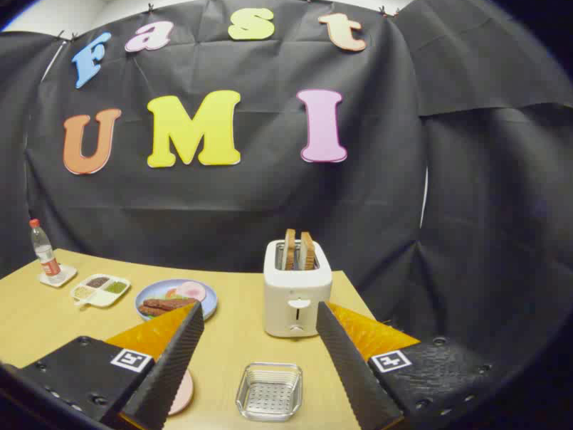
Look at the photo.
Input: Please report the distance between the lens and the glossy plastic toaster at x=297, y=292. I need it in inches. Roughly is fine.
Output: In camera coordinates, the glossy plastic toaster at x=297, y=292 has a depth of 14 inches.
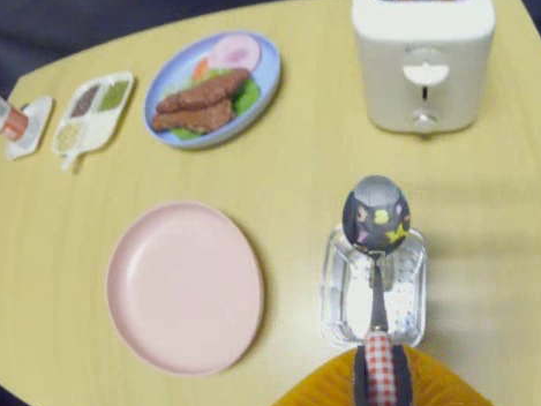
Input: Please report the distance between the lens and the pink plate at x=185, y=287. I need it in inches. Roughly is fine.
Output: In camera coordinates, the pink plate at x=185, y=287 has a depth of 15 inches.
